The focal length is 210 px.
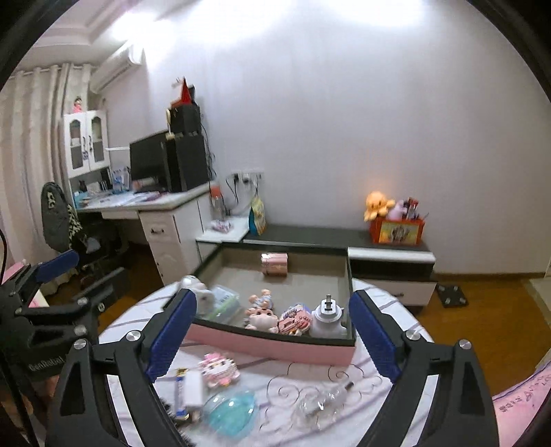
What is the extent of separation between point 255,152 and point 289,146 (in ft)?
0.754

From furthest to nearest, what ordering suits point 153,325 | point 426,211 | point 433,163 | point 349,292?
point 426,211, point 433,163, point 349,292, point 153,325

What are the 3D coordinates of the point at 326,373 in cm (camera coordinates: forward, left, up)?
(22.0, -7.0, -17.3)

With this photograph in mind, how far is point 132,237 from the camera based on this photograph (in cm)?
208.5

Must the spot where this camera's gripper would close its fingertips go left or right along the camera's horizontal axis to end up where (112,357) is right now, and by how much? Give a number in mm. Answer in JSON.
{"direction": "left", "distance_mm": 61}

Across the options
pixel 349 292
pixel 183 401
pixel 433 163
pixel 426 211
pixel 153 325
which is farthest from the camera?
pixel 426 211

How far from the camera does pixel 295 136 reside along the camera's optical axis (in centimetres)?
119.6

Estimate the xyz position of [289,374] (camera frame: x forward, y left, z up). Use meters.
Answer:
(0.225, -0.023, -0.175)

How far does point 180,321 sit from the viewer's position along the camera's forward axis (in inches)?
3.53

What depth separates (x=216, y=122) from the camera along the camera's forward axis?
1286 mm

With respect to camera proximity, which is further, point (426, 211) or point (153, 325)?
point (426, 211)

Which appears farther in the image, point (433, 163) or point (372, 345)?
point (433, 163)

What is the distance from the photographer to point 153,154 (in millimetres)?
1347

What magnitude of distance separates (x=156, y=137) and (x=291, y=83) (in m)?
1.026

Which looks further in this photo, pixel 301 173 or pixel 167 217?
pixel 301 173

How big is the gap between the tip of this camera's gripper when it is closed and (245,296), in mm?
253

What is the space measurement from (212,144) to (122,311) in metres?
1.380

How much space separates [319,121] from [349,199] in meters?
0.524

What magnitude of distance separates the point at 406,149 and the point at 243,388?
4.517ft

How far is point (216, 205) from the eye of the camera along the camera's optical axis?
141.1cm

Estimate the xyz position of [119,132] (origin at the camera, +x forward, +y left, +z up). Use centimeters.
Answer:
(154.2, 152.5, 103.8)

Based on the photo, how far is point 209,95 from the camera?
1209 mm

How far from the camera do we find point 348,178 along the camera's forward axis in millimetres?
1211

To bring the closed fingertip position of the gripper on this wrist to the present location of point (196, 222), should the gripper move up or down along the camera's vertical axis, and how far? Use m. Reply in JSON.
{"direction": "up", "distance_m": 0.114}

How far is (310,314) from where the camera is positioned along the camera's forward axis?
0.901ft

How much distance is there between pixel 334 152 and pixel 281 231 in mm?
601

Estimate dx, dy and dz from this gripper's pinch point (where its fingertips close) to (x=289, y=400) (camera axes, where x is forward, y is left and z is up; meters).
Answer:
(0.061, -0.020, -0.154)
